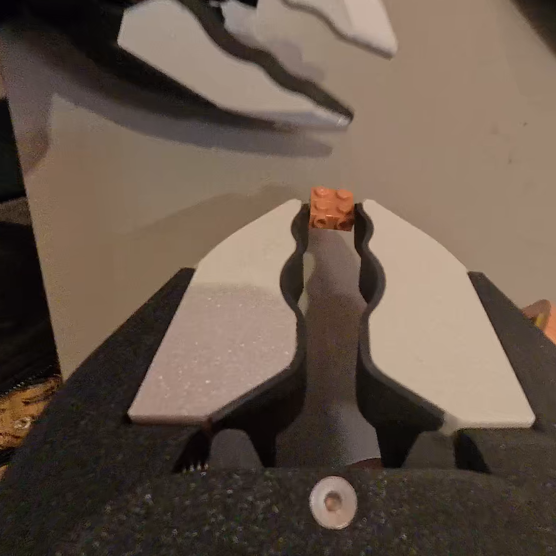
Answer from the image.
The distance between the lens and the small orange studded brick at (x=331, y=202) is 13.6cm.
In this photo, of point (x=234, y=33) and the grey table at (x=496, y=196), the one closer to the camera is the grey table at (x=496, y=196).
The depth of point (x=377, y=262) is 9.5cm.
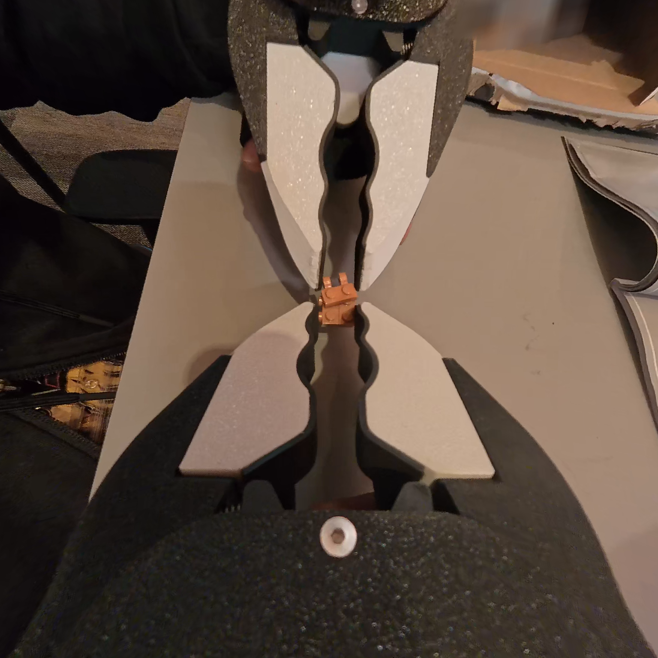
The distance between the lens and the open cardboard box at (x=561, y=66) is 30.3cm.
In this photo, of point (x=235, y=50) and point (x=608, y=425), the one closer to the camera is point (x=235, y=50).
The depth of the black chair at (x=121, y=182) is 32.7cm.
